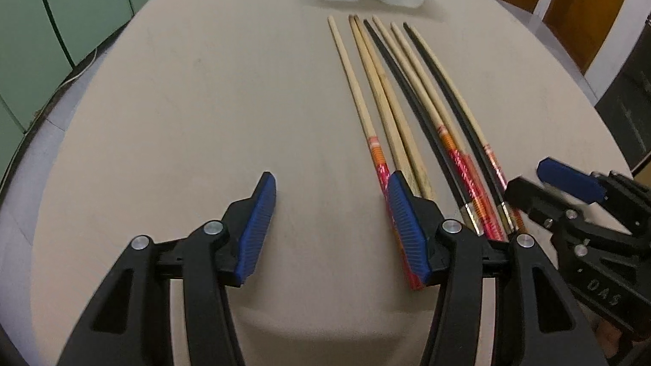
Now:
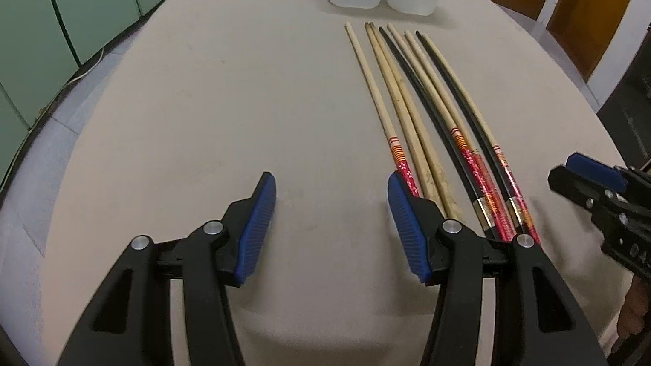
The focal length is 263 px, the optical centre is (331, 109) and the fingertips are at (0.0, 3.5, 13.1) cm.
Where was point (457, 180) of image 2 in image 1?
[443, 183]
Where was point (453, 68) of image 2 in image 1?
[441, 62]
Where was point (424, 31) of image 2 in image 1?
[412, 23]
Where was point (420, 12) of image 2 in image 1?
[408, 3]
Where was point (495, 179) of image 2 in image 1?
[485, 182]
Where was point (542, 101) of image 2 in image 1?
[538, 96]
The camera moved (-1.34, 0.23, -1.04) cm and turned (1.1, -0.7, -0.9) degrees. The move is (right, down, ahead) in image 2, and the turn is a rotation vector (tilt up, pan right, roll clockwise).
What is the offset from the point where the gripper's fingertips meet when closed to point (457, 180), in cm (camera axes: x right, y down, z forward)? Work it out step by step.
Match in image 1: (443, 183)
Lens distortion: too large to triangulate
Depth by eye ≈ 15.1 cm
Right of the camera ≈ 8.1 cm
Down from the camera ≈ 4.6 cm
Offset = (right, down, depth) − fingertips = (8.1, 4.6, 15.1) − (0.0, 3.5, 13.1) = (8.1, 1.1, 2.0) cm
If I closed now, would that point be between the fingertips? no
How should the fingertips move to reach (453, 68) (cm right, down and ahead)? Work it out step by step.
Match in image 1: (441, 62)
Lens distortion: small
With the camera's turn undone = (441, 62) rotated by (-1.1, 0.7, 0.9) degrees = (445, 69)
Parallax in x = 445 − 453 = -8 px, too small to triangulate
Depth by eye ≈ 23.5 cm
Right of the camera ≈ 11.9 cm
Down from the camera ≈ -4.0 cm
Offset = (right, down, depth) − fingertips = (11.9, -4.0, 23.5) − (0.0, 3.5, 13.1) = (11.9, -7.5, 10.4) cm
If I closed now, would that point be between the fingertips? no
